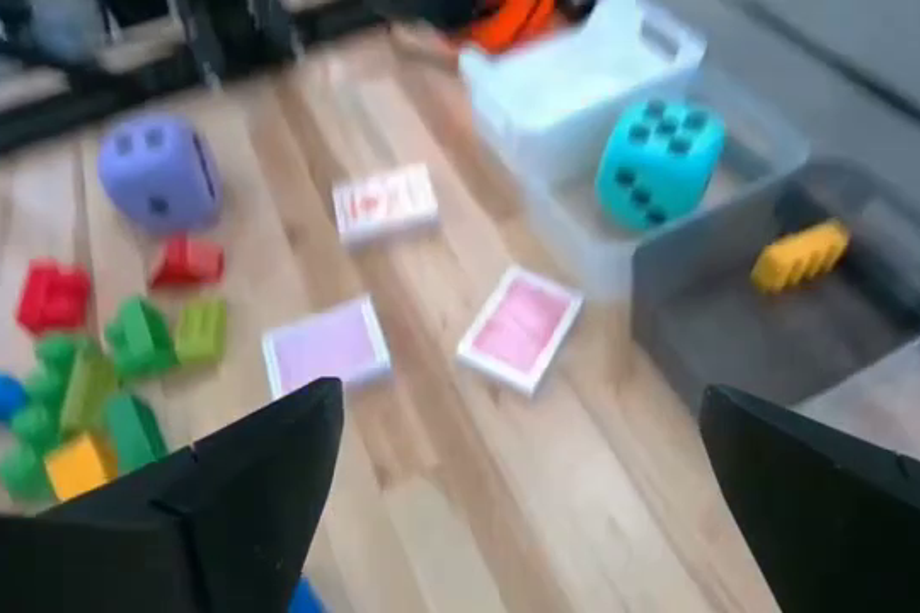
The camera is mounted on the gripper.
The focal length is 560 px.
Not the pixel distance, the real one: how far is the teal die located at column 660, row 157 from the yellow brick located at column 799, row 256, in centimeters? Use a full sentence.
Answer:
The 3D distance between the teal die located at column 660, row 157 and the yellow brick located at column 799, row 256 comes to 13.0 cm.
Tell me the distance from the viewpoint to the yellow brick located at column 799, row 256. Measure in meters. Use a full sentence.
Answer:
Measured from the camera, the yellow brick located at column 799, row 256 is 0.416 m away.
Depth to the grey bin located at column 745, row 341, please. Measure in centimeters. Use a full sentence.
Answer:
The camera sees the grey bin located at column 745, row 341 at a depth of 42.1 cm.
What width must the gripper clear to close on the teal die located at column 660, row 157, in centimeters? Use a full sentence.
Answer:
The teal die located at column 660, row 157 is approximately 8.3 cm in width.
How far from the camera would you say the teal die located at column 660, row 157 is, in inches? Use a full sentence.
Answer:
The camera is separated from the teal die located at column 660, row 157 by 16.3 in.
